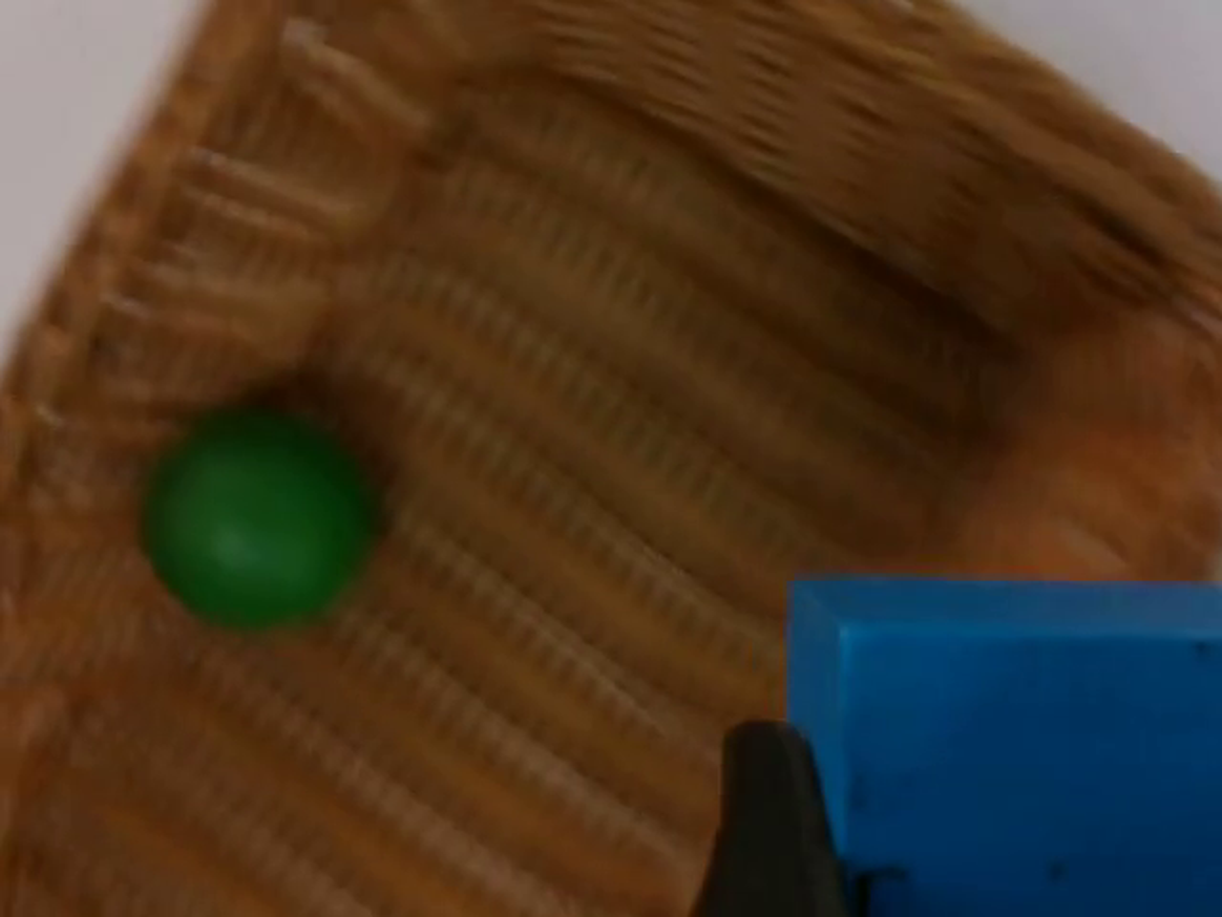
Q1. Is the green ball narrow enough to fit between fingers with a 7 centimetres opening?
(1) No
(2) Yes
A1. (2) Yes

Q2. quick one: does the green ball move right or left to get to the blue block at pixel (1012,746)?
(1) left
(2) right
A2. (2) right

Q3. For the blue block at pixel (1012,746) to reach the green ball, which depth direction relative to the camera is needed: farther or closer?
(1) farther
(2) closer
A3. (1) farther

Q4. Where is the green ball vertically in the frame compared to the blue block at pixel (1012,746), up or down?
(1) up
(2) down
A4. (1) up

